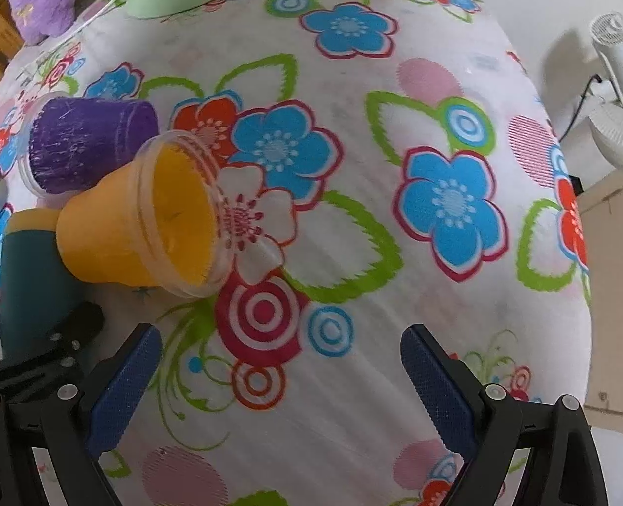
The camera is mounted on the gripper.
true distance the spot at (451, 104) to the spot at (278, 354)	8.1 inches
the spot at (278, 354) depth value	6.1 inches
farther item, the spot at (127, 376) vs the spot at (384, 175)	the spot at (384, 175)
the spot at (258, 409) depth (from camera)	5.8 inches
the spot at (70, 195) observed depth	7.0 inches
